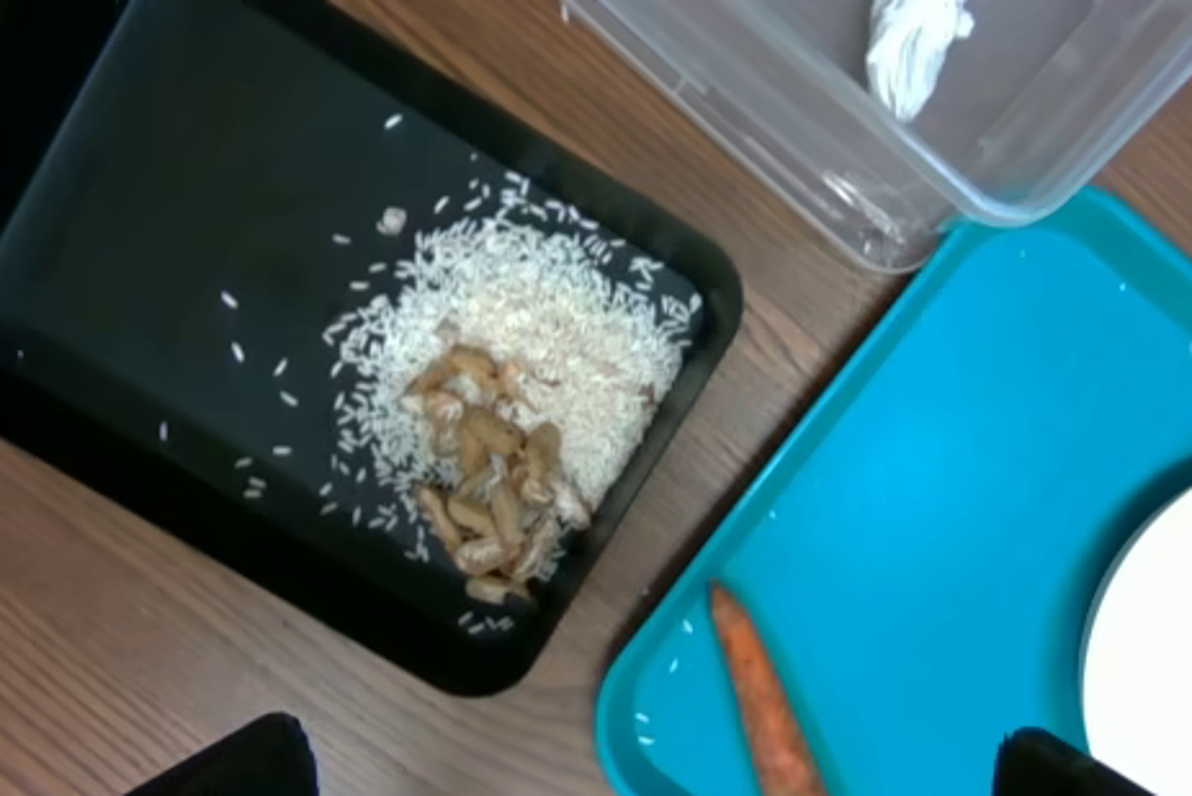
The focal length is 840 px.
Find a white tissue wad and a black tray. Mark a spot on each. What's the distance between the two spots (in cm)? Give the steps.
White tissue wad: pixel (907, 50), depth ≈ 29.9 cm
Black tray: pixel (204, 153), depth ≈ 31.7 cm
Difference across the image ≈ 26.5 cm
Depth difference = 31.7 - 29.9 = 1.8 cm
Straight-line distance = sqrt(difference across the image^2 + depth difference^2) = sqrt(26.5^2 + 1.8^2) = 26.6 cm
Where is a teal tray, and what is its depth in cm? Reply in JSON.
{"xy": [1069, 377], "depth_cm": 33.7}
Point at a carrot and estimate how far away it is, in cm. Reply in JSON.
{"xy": [789, 774], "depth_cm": 32.2}
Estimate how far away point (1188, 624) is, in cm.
33.8
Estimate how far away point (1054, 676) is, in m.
0.347
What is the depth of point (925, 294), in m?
0.323
